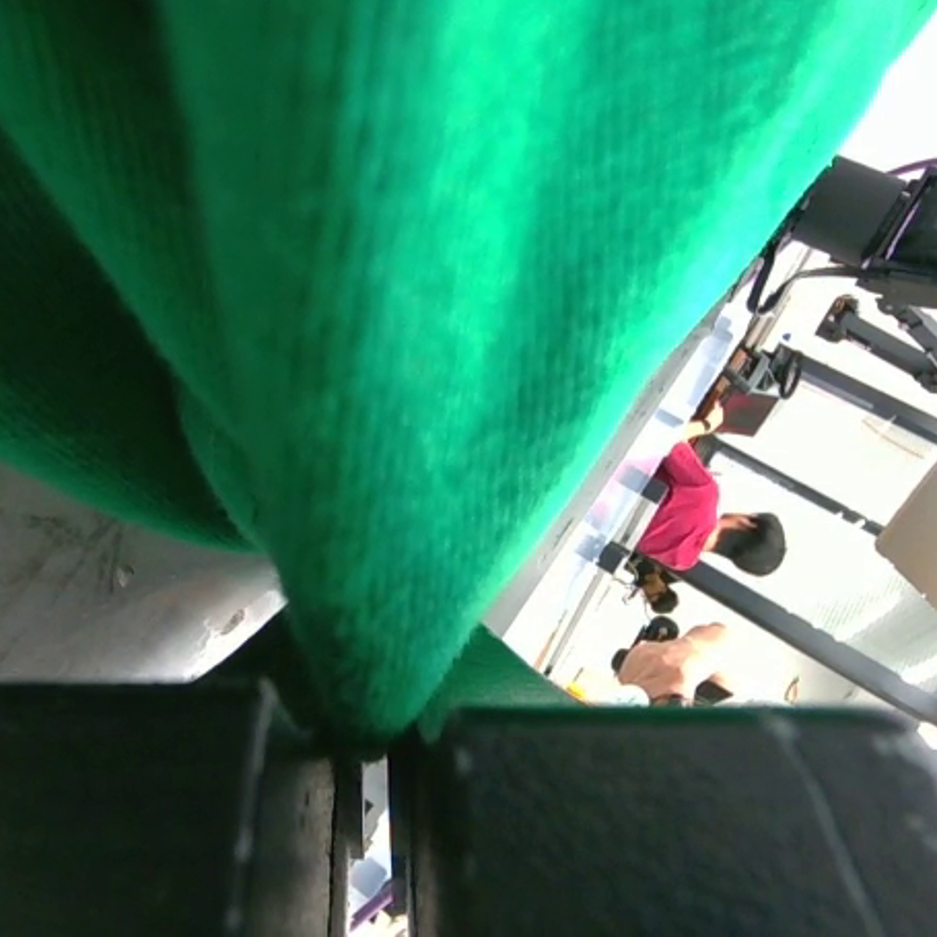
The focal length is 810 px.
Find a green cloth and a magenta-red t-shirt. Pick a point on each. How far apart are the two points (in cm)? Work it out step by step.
Green cloth: at (299, 252), depth ≈ 5.0 cm
Magenta-red t-shirt: at (684, 524), depth ≈ 257.4 cm
Offset in the image plane ≈ 100.6 cm
Depth offset = 257.4 − 5.0 = 252.4 cm
Total distance = √(offset in the image plane² + depth offset²) = √(100.6² + 252.4²) = 271.7 cm
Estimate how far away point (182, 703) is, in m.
0.034
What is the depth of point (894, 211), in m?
0.538
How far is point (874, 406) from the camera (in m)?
3.594
